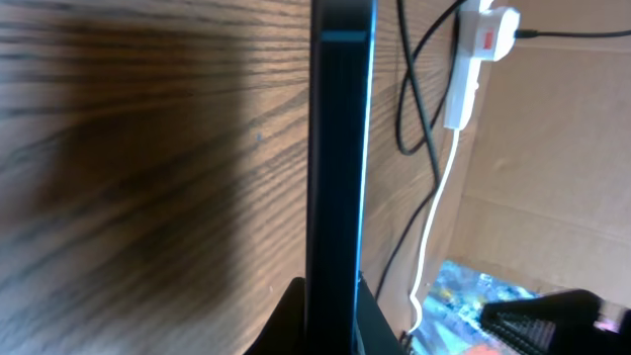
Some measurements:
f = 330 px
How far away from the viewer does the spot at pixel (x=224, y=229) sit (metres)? 0.14 m
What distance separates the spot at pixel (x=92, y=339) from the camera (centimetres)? 10 cm
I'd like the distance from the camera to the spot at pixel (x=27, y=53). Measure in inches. 3 in
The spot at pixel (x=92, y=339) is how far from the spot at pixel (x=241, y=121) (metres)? 0.09 m
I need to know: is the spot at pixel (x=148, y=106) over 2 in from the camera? yep
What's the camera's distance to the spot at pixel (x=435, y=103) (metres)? 0.39 m
